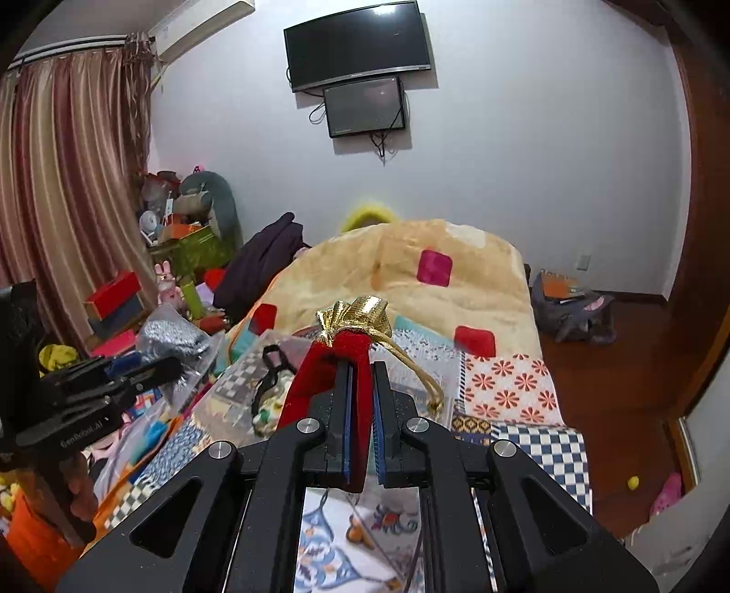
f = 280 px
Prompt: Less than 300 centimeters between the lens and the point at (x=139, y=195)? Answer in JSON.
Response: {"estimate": true}

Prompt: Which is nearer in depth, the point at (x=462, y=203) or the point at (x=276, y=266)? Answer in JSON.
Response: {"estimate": "point at (x=276, y=266)"}

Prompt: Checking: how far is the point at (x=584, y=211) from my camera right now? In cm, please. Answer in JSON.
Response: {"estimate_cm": 111.4}

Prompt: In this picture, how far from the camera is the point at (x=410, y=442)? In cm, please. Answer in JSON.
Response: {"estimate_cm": 7.4}

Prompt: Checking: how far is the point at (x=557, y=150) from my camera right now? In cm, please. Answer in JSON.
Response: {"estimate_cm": 100.8}

